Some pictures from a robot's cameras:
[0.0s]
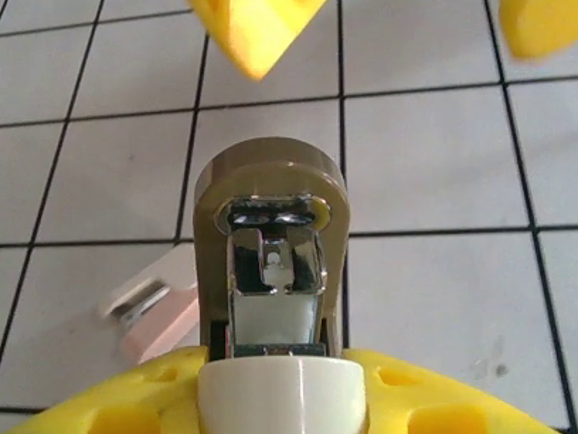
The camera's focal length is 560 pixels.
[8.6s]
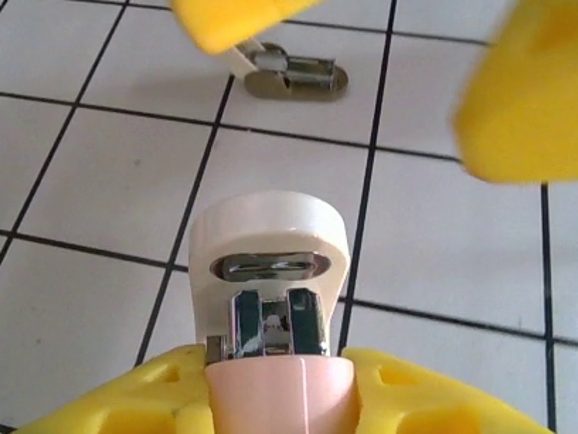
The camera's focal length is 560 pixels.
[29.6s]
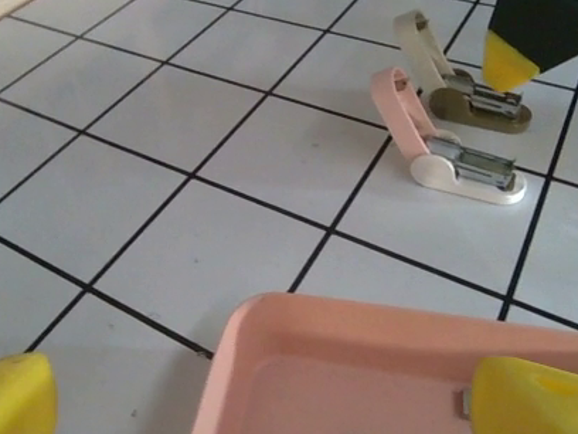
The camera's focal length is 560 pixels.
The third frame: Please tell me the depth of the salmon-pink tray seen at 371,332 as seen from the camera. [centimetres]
~25.5 cm
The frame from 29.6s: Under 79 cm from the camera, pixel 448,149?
yes
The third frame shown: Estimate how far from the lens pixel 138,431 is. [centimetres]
~25.5 cm
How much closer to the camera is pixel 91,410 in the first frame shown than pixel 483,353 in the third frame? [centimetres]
17.7 cm
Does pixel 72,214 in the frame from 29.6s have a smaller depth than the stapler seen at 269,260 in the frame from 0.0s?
no
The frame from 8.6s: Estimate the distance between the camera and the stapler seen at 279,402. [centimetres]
~7.3 cm
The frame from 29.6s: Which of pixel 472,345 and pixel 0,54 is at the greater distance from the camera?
pixel 0,54
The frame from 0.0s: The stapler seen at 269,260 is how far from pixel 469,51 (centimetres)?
~32.6 cm
